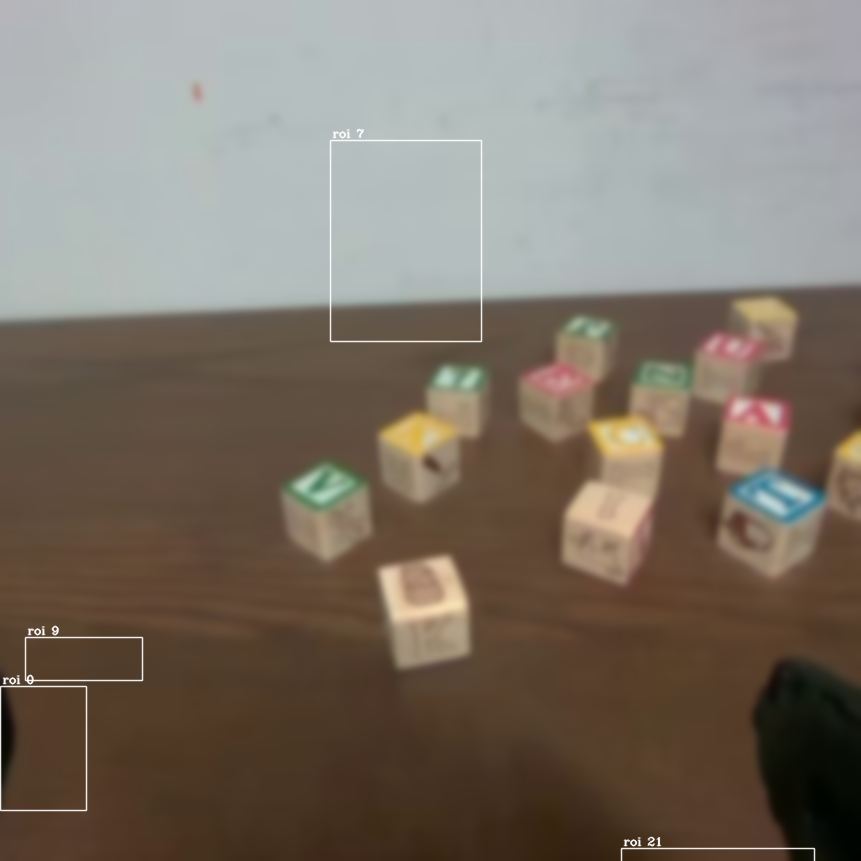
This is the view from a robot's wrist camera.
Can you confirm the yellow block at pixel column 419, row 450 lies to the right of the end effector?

Yes.

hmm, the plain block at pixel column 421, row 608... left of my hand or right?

Right.

